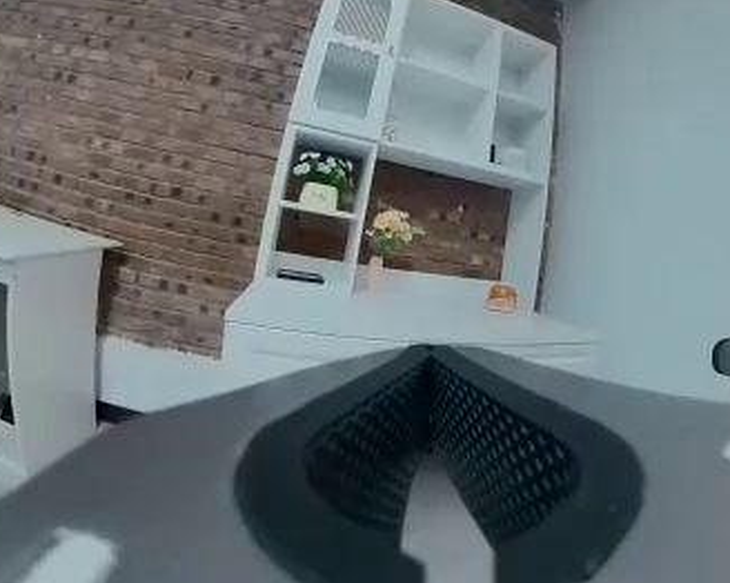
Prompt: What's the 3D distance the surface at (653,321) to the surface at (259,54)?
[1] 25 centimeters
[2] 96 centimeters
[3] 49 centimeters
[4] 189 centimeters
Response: [4]

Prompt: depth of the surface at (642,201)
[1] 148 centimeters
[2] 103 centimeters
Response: [2]

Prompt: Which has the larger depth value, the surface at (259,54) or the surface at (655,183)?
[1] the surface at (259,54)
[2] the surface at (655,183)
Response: [1]

